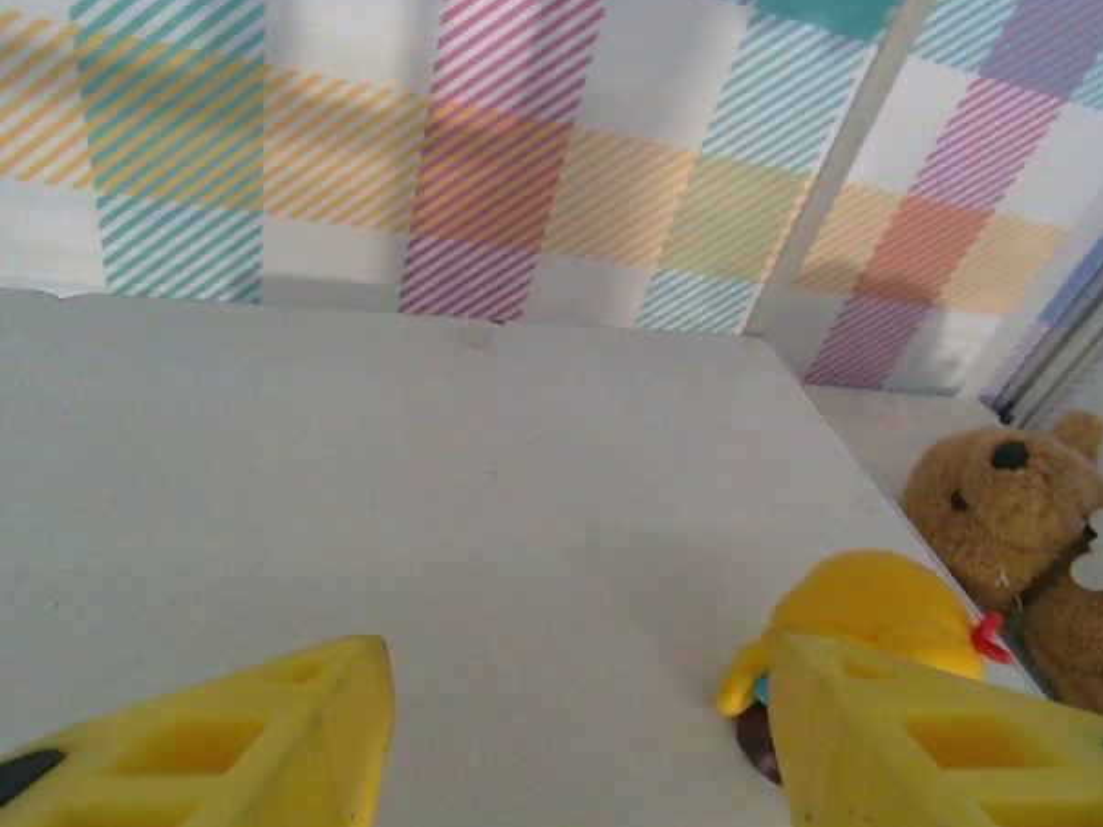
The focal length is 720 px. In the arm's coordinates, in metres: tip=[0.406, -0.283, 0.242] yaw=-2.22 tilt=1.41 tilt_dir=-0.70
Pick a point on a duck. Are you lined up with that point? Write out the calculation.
Duck: at (878, 617)
Spot straight below the gripper: below the picture
Error right in the picture: about 0.058 m
Error up in the picture: about 0.026 m
Picture right, in the arm's axes = (cos(yaw), sin(yaw)) = (cos(-2.22), sin(-2.22)) = (-0.605, -0.797)
Picture up, in the arm's axes = (-sin(yaw), cos(yaw)) = (0.797, -0.605)
Move = error right * picture right + error up * picture up = 0.058 * (-0.605, -0.797) + 0.026 * (0.797, -0.605) = (-0.014, -0.062) m
Target = tip + move = (0.406, -0.283) + (-0.014, -0.062) = (0.392, -0.345) m
Length of the move = sqrt((-0.014)^2 + (-0.062)^2) = 0.064 m
Lined up (within 0.02 m)? 0.064 >= 0.02, so no
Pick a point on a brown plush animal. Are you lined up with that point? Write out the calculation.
Brown plush animal: at (1025, 511)
Spot straight below the gripper: below the picture
Error right in the picture: about 0.297 m
Error up in the picture: about 0.229 m
Picture right, in the arm's axes = (cos(yaw), sin(yaw)) = (cos(-2.22), sin(-2.22)) = (-0.605, -0.797)
Picture up, in the arm's axes = (-sin(yaw), cos(yaw)) = (0.797, -0.605)
Move = error right * picture right + error up * picture up = 0.297 * (-0.605, -0.797) + 0.229 * (0.797, -0.605) = (0.003, -0.375) m
Target = tip + move = (0.406, -0.283) + (0.003, -0.375) = (0.409, -0.658) m
Length of the move = sqrt(0.003^2 + (-0.375)^2) = 0.375 m
Lined up (within 0.02 m)? 0.375 >= 0.02, so no
